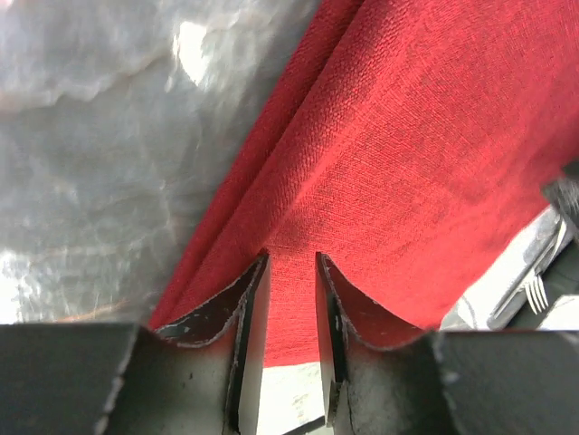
**Question:** Depth estimate for the cloth at (408, 136), please. (Unit: inches)
**Answer:** 5.9 inches

**Question:** What's the depth of the spot at (100, 57) in this frame (inches)?
**Answer:** 3.2 inches

**Question:** Find the distance between the spot at (31, 109) and the cloth at (408, 136). (Unit: inches)
**Answer:** 5.1 inches

**Question:** How far away does the spot at (536, 256) sit from the point where this was shot (inches)?
**Answer:** 14.3 inches

**Question:** Distance, the spot at (536, 256) to the spot at (251, 68) (inches)?
**Answer:** 15.0 inches

